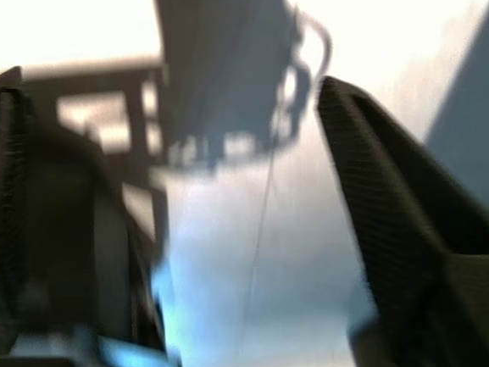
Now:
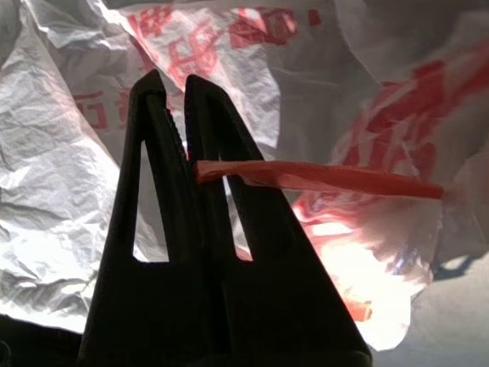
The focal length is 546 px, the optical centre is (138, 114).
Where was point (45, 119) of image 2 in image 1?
out of view
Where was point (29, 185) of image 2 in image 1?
out of view
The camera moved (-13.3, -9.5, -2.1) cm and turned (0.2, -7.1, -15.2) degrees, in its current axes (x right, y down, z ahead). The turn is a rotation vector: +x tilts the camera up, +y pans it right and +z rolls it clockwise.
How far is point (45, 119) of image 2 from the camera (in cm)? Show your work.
Same point in image 1: out of view, so can't triangulate
Depth by eye ≈ 23.0 cm
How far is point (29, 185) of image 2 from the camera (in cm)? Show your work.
Same point in image 1: out of view, so can't triangulate
Depth by eye ≈ 22.3 cm
